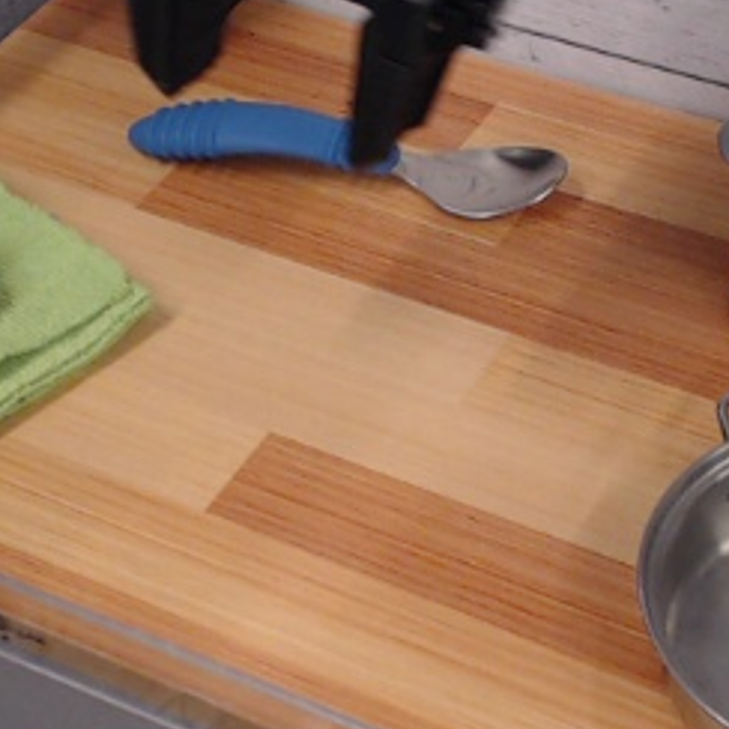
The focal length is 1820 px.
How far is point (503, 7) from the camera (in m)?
0.406
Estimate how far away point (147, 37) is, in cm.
43.1
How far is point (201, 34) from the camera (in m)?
0.445
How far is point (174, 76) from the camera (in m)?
0.440
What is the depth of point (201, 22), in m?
0.443
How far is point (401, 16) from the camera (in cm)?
39.8
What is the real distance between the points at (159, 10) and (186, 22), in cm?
1.2
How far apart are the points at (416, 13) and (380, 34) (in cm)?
1.1
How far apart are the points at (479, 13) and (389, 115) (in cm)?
3.3
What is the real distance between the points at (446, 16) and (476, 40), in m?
0.008
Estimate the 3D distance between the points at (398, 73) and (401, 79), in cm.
0.2
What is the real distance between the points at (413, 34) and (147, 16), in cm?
7.0
